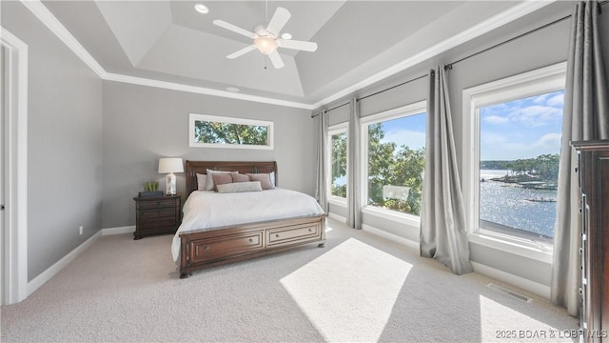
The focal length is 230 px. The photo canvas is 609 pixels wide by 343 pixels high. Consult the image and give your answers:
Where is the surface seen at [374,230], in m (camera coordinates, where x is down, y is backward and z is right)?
(1.06, -4.19, 1.26)

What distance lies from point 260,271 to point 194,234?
0.86m

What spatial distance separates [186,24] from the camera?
3.51 metres

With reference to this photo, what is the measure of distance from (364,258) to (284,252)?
3.62 feet

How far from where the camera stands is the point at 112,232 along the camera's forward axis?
13.5ft

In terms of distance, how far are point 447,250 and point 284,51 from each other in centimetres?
413

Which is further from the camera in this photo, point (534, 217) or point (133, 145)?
point (133, 145)

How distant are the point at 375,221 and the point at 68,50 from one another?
504 cm

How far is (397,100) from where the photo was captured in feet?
12.3

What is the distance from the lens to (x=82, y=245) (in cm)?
329

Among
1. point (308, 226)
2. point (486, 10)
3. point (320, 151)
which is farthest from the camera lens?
point (320, 151)

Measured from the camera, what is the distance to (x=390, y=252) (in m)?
3.32

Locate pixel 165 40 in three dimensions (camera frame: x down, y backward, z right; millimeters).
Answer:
(-2040, -3621, -2174)

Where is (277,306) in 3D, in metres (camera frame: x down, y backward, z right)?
(1.20, -2.07, -0.24)

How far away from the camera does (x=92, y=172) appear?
12.1 ft

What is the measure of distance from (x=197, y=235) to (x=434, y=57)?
3751 mm

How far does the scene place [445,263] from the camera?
287 centimetres

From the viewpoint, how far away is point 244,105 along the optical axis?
205 inches

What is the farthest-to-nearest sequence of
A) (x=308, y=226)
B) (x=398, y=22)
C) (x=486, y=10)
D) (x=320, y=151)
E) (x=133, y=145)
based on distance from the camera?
(x=320, y=151)
(x=133, y=145)
(x=308, y=226)
(x=398, y=22)
(x=486, y=10)

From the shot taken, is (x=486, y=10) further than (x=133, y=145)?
No

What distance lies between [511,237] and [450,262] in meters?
0.68

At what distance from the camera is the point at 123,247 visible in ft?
11.5

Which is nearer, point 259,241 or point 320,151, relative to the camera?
point 259,241
